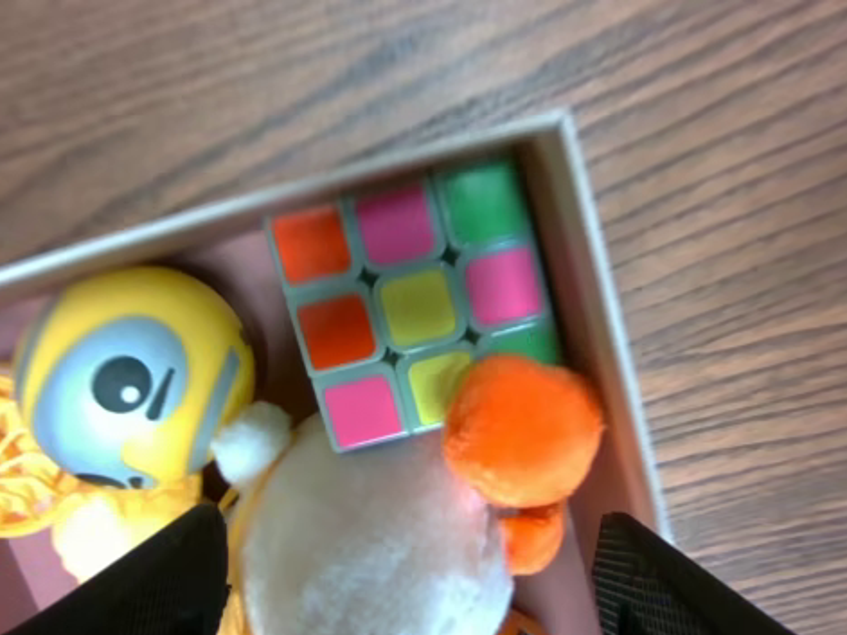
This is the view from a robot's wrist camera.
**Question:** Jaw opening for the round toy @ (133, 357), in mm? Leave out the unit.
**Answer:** 48

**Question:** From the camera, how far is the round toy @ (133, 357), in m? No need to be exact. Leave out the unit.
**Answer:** 0.13

